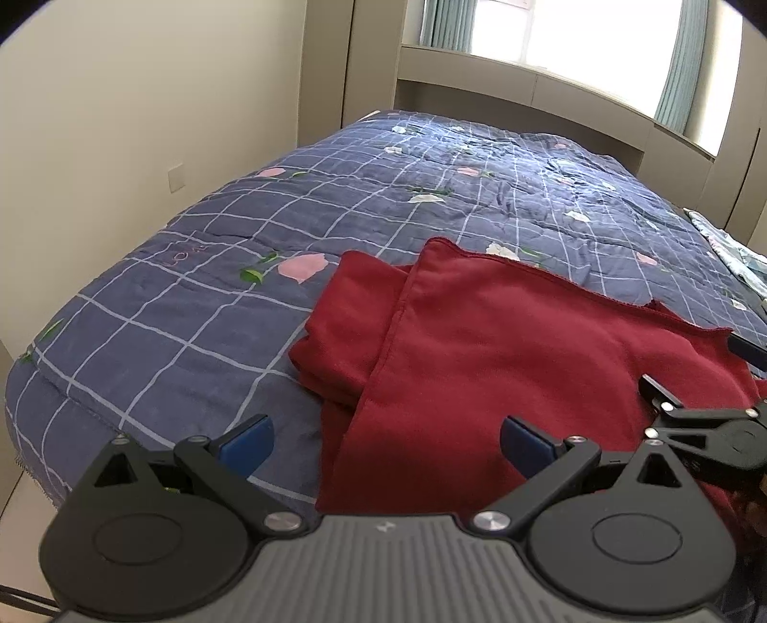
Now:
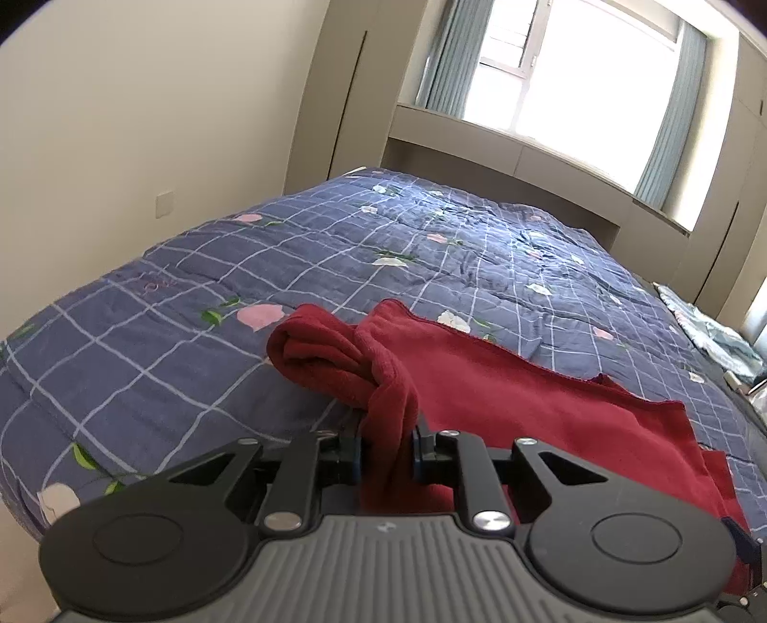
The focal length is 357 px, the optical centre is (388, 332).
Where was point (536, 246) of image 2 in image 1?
[566, 174]
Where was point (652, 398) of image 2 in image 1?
[702, 324]
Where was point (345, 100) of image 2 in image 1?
[347, 48]
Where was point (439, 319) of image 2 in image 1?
[488, 251]
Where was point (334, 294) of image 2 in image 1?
[375, 236]
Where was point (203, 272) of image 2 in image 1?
[233, 233]
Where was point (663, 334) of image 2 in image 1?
[702, 259]
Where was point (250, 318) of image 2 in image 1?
[292, 271]
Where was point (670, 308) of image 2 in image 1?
[703, 234]
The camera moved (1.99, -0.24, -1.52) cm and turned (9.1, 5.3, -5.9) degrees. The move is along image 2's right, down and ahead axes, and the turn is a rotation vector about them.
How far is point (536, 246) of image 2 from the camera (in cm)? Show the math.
Match in image 1: (566, 174)
Lens distortion: too large to triangulate
Depth by eye: about 89.6 cm
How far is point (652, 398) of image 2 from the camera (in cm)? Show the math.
Match in image 1: (702, 324)
Lens distortion: too large to triangulate
Depth by eye: about 36.8 cm
